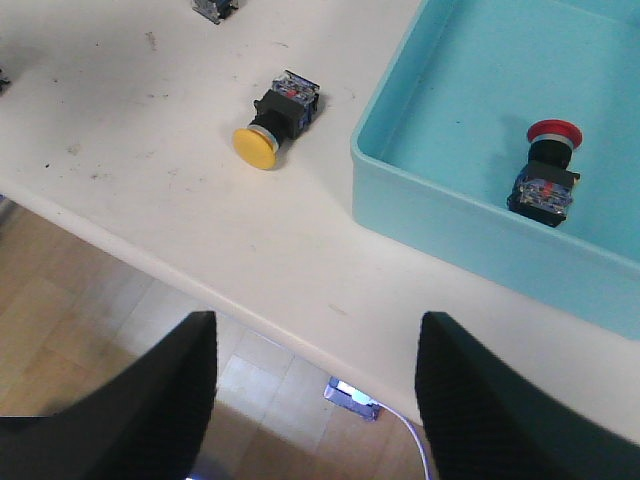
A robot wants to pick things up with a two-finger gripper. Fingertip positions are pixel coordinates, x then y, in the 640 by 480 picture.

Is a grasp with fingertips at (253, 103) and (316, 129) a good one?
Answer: Yes

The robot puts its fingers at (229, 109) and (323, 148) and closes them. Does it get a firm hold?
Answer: Yes

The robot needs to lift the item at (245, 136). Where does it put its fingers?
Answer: [[245, 110], [309, 142]]

